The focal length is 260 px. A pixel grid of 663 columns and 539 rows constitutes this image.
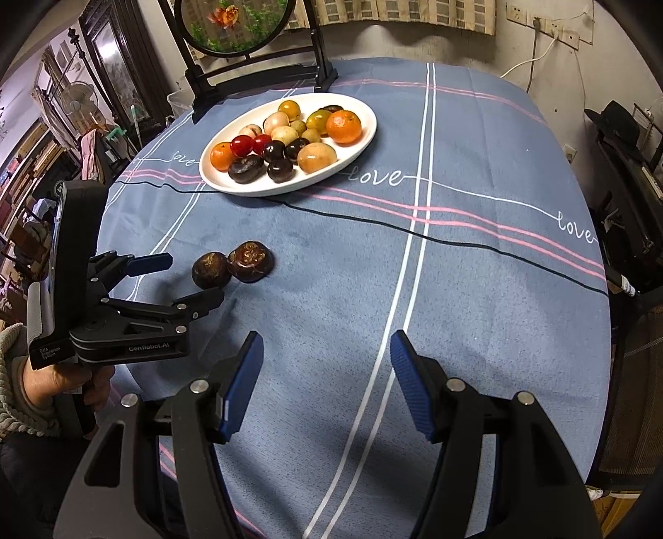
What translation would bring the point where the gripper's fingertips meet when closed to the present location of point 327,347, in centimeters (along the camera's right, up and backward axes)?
(-0.2, -2.3, -6.2)

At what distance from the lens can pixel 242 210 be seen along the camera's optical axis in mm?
293

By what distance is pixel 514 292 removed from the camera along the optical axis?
17.1cm

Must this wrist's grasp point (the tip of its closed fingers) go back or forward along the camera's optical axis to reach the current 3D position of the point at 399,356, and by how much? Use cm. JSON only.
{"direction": "back", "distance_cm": 2.3}

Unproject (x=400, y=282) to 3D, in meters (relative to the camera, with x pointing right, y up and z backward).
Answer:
(0.059, -0.010, -0.204)

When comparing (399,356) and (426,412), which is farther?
(399,356)

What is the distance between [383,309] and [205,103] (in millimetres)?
684

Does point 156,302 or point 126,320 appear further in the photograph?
point 156,302

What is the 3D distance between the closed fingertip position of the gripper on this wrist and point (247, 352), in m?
0.047

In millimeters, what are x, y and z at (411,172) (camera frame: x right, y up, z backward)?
(94, 111, -262)

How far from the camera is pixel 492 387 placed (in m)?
0.144

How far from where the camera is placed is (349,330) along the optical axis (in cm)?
19.5

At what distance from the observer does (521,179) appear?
0.731 ft

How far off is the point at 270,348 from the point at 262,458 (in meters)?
0.094

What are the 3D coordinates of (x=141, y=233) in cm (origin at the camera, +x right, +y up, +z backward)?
(-29.4, 5.8, -31.9)

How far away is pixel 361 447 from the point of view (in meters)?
0.148

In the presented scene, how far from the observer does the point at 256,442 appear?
0.533 ft

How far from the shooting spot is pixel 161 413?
0.202 feet

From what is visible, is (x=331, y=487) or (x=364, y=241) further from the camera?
(x=364, y=241)

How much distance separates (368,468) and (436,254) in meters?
0.181

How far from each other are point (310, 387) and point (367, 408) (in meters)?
0.045

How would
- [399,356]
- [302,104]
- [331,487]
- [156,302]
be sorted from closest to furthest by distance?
1. [399,356]
2. [331,487]
3. [156,302]
4. [302,104]

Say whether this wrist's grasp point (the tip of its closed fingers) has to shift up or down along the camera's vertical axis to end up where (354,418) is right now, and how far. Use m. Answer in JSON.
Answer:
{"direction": "down", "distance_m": 0.070}

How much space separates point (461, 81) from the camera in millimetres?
357

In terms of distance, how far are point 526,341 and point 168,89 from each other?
202.0cm

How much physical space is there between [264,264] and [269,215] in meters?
0.072

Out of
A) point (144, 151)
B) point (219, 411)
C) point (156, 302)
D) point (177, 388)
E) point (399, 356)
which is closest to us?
point (219, 411)
